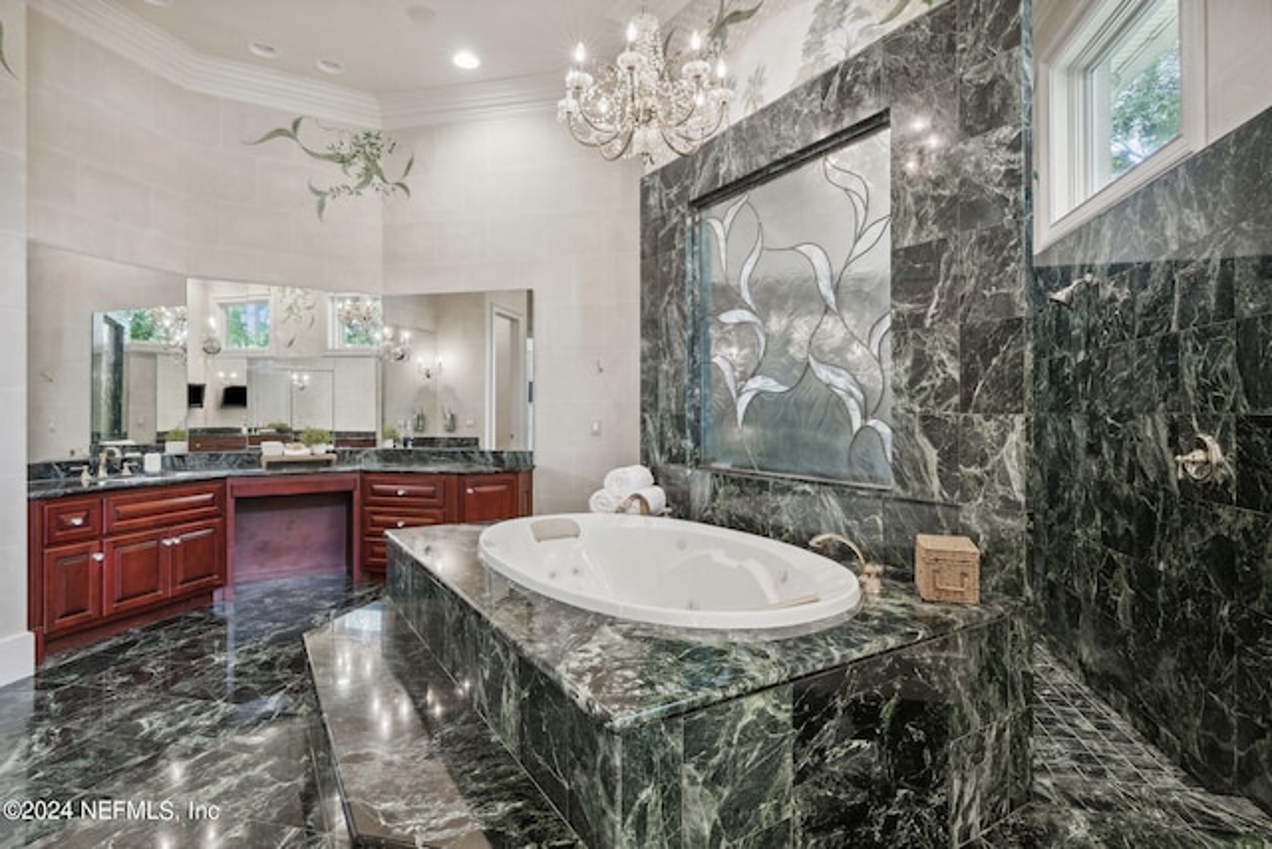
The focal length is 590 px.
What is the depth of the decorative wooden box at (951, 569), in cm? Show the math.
Edge pixels: (947, 535), (947, 603)
Actual span ≈ 20.1 cm
Span in the image = 603 - 535 = 68 px
Distance = focal length × actual span / span in the image = 590 × 20.1 / 68 = 174.4 cm
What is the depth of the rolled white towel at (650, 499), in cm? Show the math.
Edge pixels: (628, 509), (667, 509)
Actual span ≈ 20.4 cm
Span in the image = 667 - 628 = 39 px
Distance = focal length × actual span / span in the image = 590 × 20.4 / 39 = 308.6 cm
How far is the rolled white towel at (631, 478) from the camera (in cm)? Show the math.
Edge pixels: (602, 488), (653, 476)
Actual span ≈ 28.1 cm
Span in the image = √((653 - 602)² + (488 - 476)²) = 52 px
Distance = focal length × actual span / span in the image = 590 × 28.1 / 52 = 318.8 cm
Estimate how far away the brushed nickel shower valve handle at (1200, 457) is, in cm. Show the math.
Edge pixels: (1174, 458), (1226, 458)
Actual span ≈ 14.8 cm
Span in the image = 1226 - 1174 = 52 px
Distance = focal length × actual span / span in the image = 590 × 14.8 / 52 = 167.9 cm
